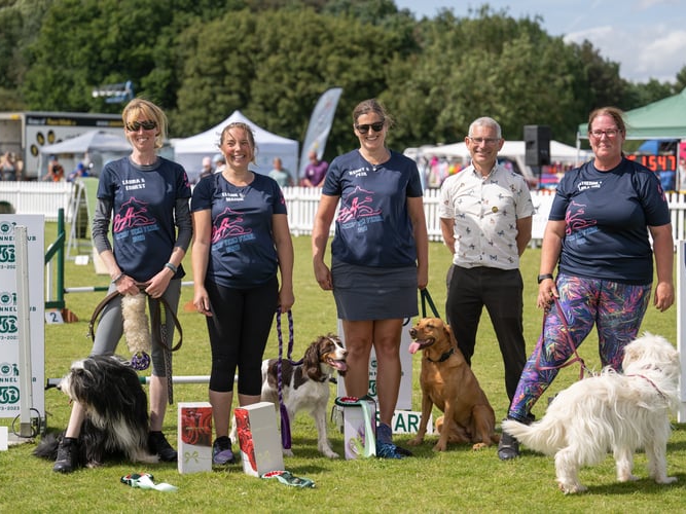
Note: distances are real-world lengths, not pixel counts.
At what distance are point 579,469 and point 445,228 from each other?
161cm

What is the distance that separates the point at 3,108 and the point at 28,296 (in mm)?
61012

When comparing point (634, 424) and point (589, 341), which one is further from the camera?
point (589, 341)

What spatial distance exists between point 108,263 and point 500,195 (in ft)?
7.18

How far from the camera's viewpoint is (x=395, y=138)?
4996 cm

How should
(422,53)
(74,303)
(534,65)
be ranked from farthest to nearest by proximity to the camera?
(422,53) > (534,65) > (74,303)

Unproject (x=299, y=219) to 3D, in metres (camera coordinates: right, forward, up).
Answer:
(-0.99, 22.08, 0.86)

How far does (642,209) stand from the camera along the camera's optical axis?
484 cm

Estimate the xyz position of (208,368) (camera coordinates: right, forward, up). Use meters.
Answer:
(-1.10, 7.92, -0.91)

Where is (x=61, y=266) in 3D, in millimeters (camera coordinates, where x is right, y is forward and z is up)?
(-2807, 9649, -97)

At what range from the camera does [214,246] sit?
16.5 ft

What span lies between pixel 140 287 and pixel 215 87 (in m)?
48.7

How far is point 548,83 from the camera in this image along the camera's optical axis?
50.7 m

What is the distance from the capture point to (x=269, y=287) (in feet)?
16.7

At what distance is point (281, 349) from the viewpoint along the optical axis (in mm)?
5409

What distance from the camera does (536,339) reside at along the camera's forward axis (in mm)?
9197

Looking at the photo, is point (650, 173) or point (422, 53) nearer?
point (650, 173)

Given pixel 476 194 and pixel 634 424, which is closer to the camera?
pixel 634 424

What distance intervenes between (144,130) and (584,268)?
2.40 metres

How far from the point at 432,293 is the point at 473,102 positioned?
34791 millimetres

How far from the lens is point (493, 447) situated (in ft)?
18.1

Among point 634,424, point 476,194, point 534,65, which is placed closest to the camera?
point 634,424

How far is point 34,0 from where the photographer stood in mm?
76350
